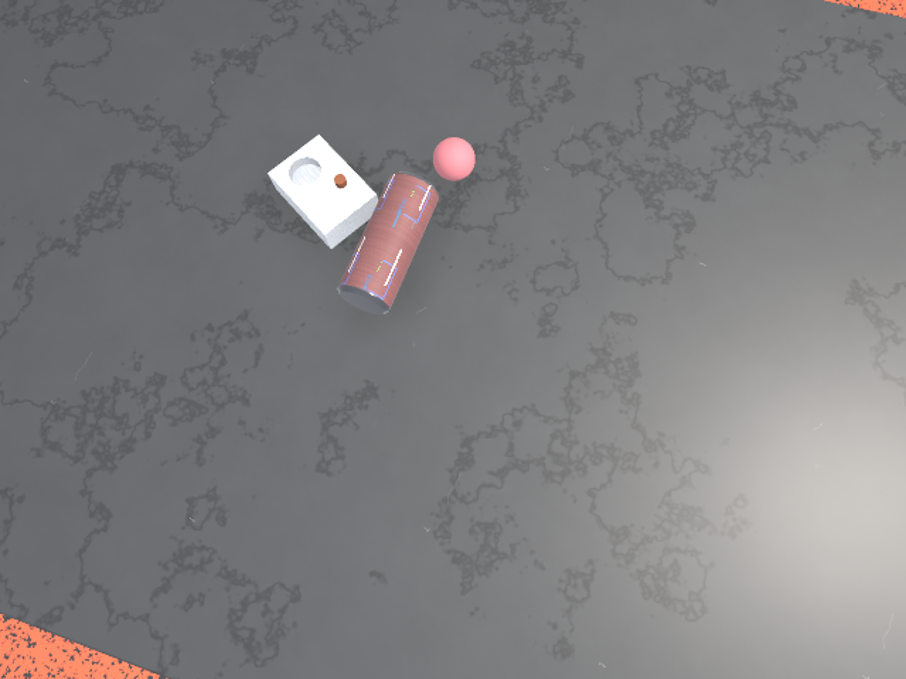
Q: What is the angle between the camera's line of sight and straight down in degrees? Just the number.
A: 18
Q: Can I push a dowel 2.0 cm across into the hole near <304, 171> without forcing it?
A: Yes.
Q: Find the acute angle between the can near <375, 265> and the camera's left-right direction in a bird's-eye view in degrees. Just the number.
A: 69
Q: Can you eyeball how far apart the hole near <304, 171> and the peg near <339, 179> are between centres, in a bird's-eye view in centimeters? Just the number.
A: 4.0
